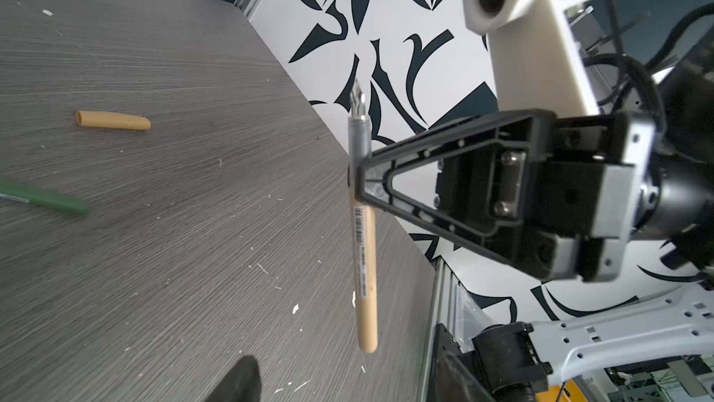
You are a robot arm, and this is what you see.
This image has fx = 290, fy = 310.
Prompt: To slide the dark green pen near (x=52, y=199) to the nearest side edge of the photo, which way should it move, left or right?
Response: left

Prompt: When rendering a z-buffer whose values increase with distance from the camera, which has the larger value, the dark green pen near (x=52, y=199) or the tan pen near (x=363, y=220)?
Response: the dark green pen

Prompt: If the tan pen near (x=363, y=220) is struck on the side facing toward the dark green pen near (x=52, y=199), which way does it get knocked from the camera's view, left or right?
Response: right

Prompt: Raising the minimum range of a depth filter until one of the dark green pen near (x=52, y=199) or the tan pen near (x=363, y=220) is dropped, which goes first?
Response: the tan pen

